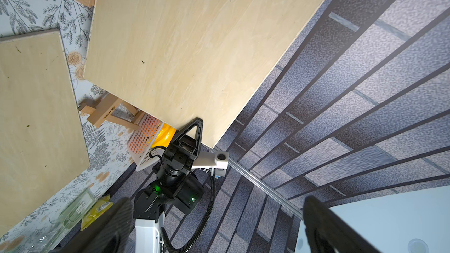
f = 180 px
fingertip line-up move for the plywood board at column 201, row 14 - Left by 2 cm / up by 8 cm
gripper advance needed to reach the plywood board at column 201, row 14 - 23 cm
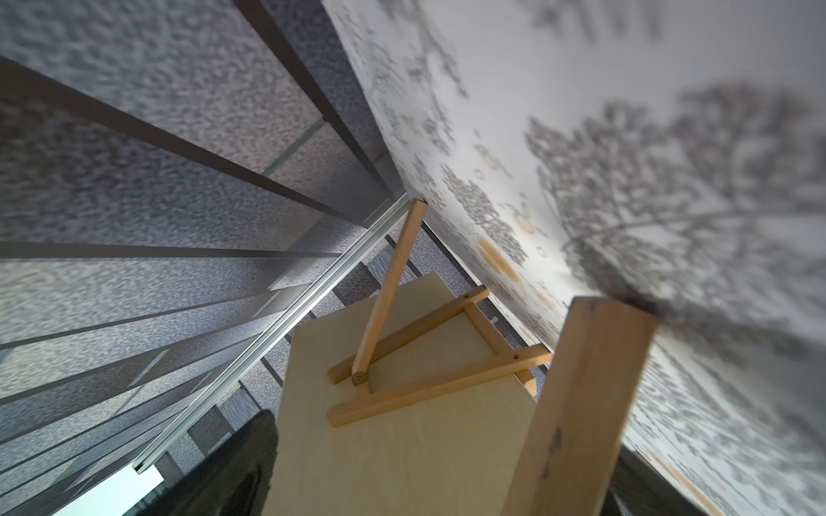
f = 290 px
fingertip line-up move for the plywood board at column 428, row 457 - Right by 1 cm / down by 20 cm
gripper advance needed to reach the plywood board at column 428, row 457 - 11 cm
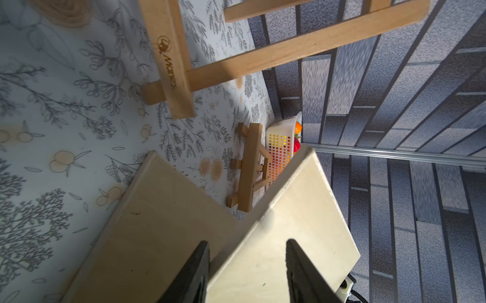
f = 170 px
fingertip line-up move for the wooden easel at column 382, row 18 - Right by 12 cm / up by 12 cm
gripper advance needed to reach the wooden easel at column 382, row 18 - 12 cm
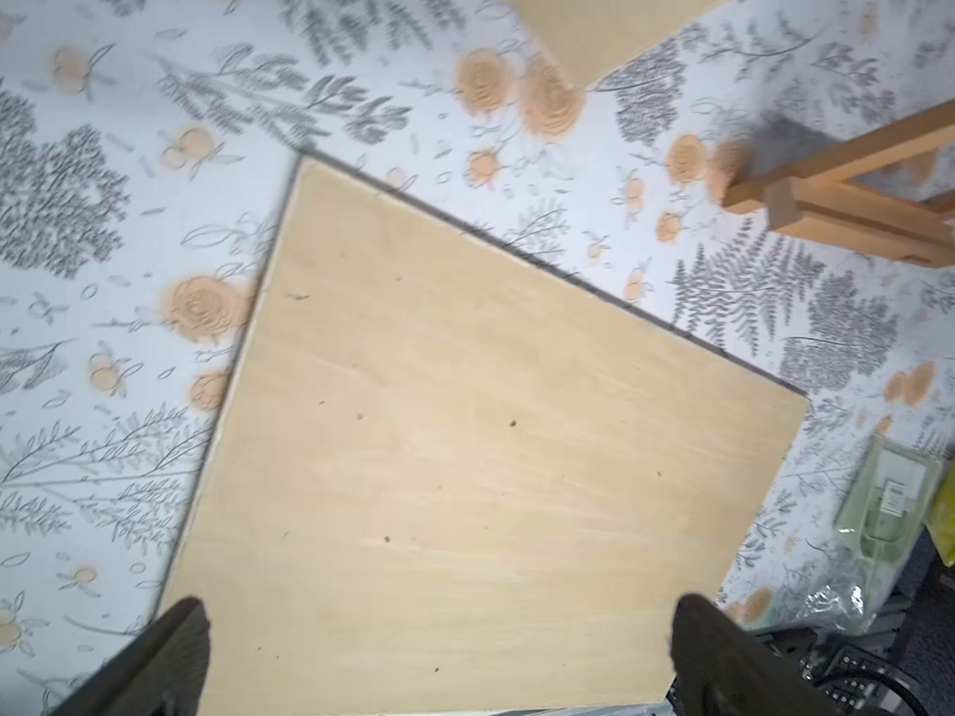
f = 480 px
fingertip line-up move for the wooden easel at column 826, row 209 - Right by 23 cm / up by 3 cm
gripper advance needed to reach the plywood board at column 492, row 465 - 18 cm
